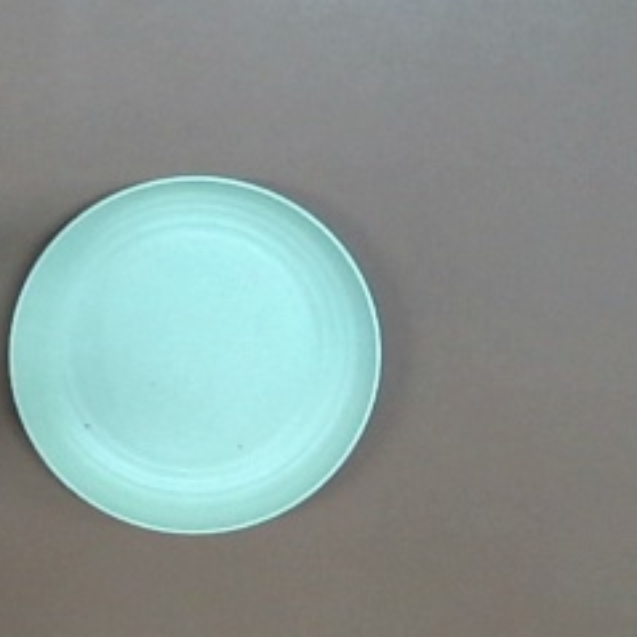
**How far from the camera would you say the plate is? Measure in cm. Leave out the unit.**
63.9

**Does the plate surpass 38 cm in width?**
Nope.

